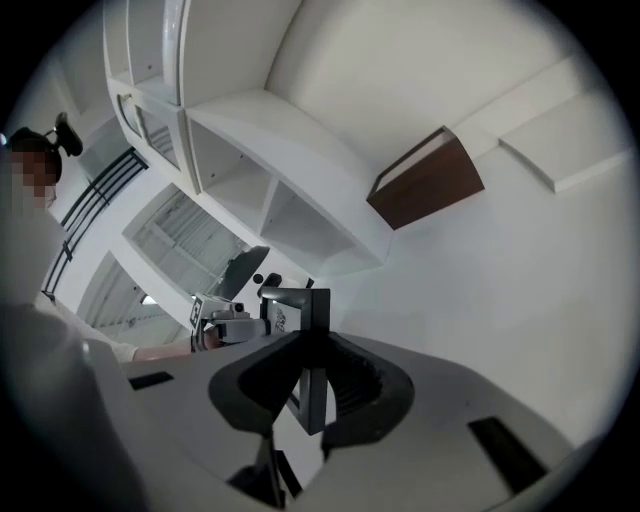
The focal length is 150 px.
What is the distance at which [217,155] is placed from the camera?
13.28 inches

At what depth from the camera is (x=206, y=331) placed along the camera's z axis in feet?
0.677

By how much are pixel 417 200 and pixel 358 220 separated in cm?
11.8

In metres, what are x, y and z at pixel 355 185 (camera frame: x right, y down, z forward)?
(0.080, -0.153, 0.298)

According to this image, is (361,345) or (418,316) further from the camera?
(418,316)

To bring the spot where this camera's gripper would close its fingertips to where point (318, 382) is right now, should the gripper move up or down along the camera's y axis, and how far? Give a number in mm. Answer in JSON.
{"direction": "down", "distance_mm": 44}

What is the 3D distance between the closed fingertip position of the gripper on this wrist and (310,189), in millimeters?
211

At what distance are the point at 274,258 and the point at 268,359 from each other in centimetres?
81.6

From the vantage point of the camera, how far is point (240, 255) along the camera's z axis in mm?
763

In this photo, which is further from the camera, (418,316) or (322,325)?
(418,316)

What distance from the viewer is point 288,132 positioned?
25.0 centimetres

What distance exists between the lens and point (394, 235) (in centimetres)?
31.0

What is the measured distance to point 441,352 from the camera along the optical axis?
0.111 metres

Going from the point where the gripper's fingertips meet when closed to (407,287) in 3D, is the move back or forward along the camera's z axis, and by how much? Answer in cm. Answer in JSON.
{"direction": "forward", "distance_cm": 9.6}

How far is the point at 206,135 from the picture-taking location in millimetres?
250

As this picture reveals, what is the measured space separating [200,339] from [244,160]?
57.3cm

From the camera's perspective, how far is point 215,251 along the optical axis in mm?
3778

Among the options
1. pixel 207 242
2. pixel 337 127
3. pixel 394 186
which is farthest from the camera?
pixel 207 242

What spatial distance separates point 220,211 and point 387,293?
4.504 feet

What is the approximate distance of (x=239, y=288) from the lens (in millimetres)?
685

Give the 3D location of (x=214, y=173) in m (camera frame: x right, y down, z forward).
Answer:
(-0.323, -0.263, 0.383)

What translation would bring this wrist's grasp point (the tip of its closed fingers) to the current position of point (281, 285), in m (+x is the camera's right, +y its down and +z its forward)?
(-0.190, 0.100, 0.693)

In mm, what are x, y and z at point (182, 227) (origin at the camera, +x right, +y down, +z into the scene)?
(-2348, -520, 2080)

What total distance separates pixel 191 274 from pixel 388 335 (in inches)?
173.78

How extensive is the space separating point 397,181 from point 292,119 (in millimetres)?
267

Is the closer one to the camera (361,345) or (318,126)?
(361,345)

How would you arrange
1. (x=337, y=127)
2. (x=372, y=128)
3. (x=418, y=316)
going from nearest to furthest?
1. (x=418, y=316)
2. (x=372, y=128)
3. (x=337, y=127)
